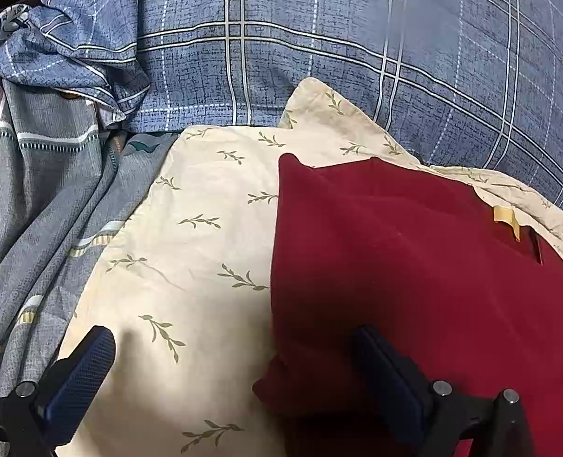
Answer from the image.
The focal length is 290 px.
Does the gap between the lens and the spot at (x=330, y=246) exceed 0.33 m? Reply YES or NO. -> NO
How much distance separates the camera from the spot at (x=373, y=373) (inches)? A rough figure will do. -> approximately 4 in
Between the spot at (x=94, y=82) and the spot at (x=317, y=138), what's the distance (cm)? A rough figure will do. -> approximately 21 cm
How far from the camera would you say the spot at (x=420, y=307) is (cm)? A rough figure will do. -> approximately 12 cm
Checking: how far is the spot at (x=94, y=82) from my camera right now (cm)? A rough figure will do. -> approximately 20 cm
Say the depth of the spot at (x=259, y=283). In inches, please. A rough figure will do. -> approximately 5 in
